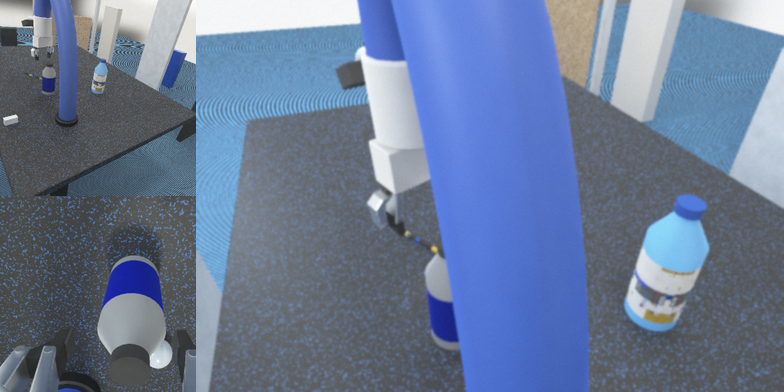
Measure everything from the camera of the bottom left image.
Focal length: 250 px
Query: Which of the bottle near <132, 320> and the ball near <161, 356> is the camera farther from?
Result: the ball
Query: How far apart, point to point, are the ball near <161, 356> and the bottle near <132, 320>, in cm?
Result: 14.7cm
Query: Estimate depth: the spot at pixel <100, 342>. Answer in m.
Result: 0.368m
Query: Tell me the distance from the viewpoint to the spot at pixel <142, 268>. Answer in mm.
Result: 259mm
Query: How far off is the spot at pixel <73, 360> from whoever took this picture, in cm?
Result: 39.4cm
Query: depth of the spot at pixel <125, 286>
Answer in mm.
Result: 228mm
